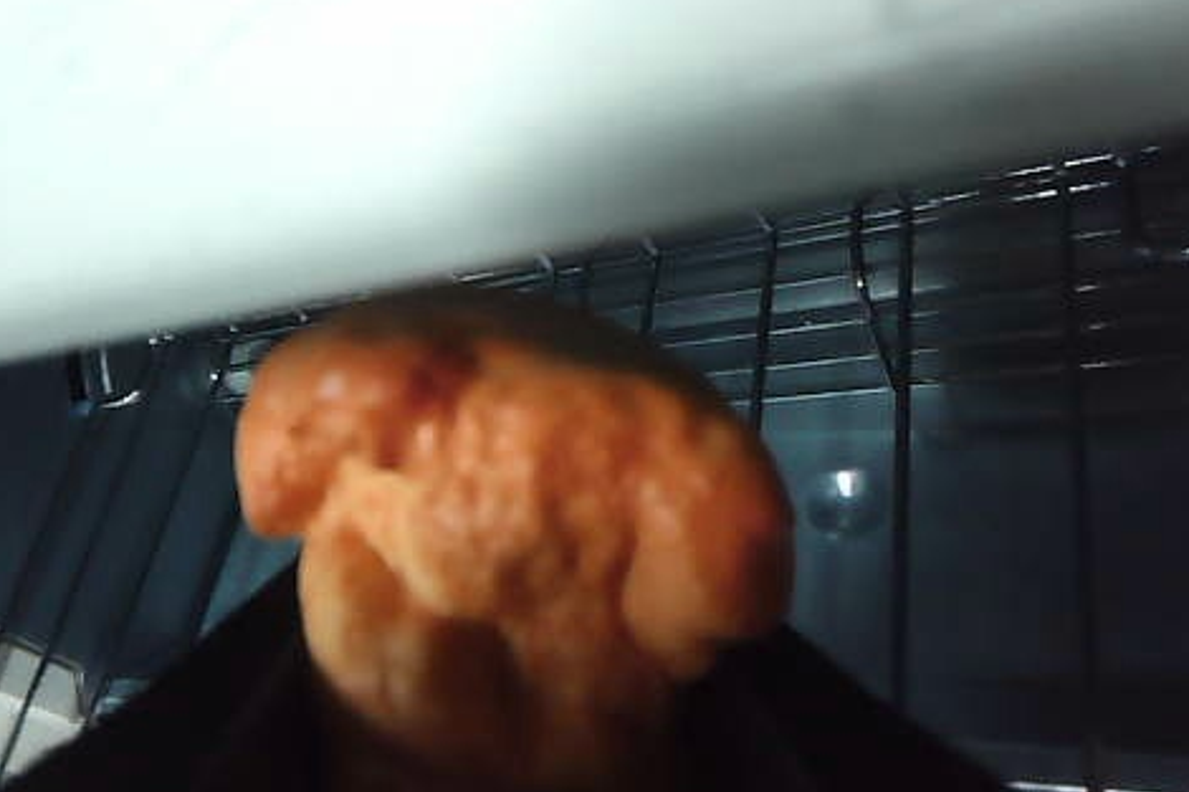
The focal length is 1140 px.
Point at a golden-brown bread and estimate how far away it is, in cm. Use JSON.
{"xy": [537, 517], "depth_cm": 8.0}
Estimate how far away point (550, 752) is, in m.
0.08
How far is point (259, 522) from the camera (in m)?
0.09
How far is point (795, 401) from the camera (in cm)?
24.9
